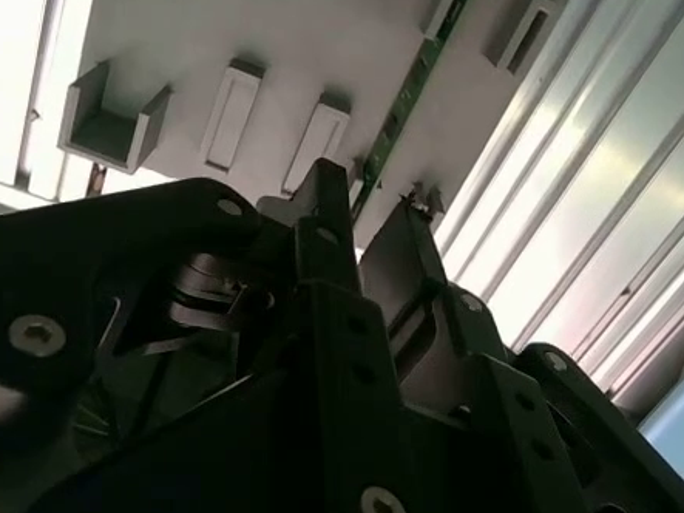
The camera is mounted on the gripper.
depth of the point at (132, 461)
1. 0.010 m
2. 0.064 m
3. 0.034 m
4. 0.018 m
2.
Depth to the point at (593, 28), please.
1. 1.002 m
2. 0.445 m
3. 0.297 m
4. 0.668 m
3.
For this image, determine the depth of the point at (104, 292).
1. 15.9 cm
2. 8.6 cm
2.
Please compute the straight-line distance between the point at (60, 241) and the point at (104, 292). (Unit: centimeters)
0.9 cm
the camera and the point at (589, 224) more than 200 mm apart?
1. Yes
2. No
1.
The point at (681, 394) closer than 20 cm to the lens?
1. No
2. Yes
1.
